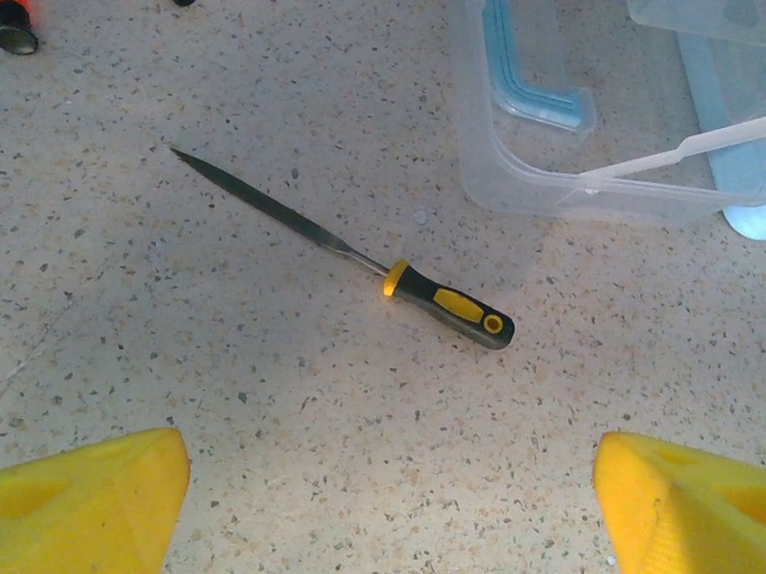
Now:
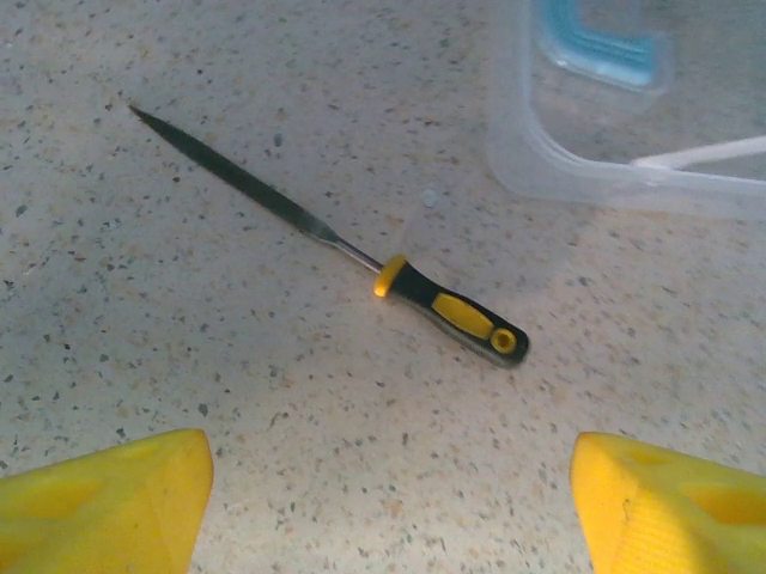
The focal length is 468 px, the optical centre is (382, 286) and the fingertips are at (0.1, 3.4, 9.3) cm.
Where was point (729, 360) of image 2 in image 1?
[672, 340]
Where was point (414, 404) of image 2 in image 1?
[422, 385]
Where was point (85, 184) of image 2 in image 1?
[134, 211]
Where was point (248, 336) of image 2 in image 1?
[278, 333]
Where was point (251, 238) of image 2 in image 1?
[277, 252]
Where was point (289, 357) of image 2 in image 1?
[314, 350]
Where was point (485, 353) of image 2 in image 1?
[479, 336]
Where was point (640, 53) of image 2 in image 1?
[571, 103]
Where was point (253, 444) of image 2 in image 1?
[287, 425]
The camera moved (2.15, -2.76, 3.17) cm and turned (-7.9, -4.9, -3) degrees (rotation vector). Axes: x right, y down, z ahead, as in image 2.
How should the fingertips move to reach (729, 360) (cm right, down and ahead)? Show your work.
Same point in image 1: (672, 340)
Lens distortion: small
Corrected for the turn = (672, 340) rotated by (7.9, 4.9, 3) degrees = (726, 293)
Shift in y = 293 - 360 = -67 px
Pixels from centre = 293 - 286 = 7 px
Depth = (focal length * move down - pixels from centre * move ahead) / shift = (468 * (-2.76) - 7 * 3.17) / (-67) = (-1291.68 - 22.19) / (-67) = -1313.87 / (-67) = 19.6 cm
Right of the camera ~ 14.7 cm
Down from the camera ~ 3.2 cm
Offset = (right, down, depth) - fingertips = (14.7, 3.2, 19.6) - (0.1, 3.4, 9.3) = (14.6, -0.2, 10.3) cm
Is that point where the fingertips would close? no
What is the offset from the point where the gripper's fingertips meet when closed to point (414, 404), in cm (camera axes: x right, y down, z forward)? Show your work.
Same point in image 1: (422, 385)
Lens distortion: small
Corrected for the turn = (422, 385) rotated by (7.9, 4.9, 3) degrees = (458, 323)
Shift in y = 323 - 404 = -81 px
Pixels from centre = 323 - 286 = 37 px
Depth = (focal length * move down - pixels from centre * move ahead) / shift = (468 * (-2.76) - 37 * 3.17) / (-81) = (-1291.68 - 117.29) / (-81) = -1408.97 / (-81) = 17.4 cm
Right of the camera = (x - centre x) * depth / focal length = (414 - 382) * 17.4 / 468 = 1.2 cm
Down from the camera = (y - centre y) * depth / focal length = (404 - 286) * 17.4 / 468 = 4.4 cm
Offset = (right, down, depth) - fingertips = (1.2, 4.4, 17.4) - (0.1, 3.4, 9.3) = (1.1, 1.0, 8.1) cm
Is that point where the fingertips would close? no
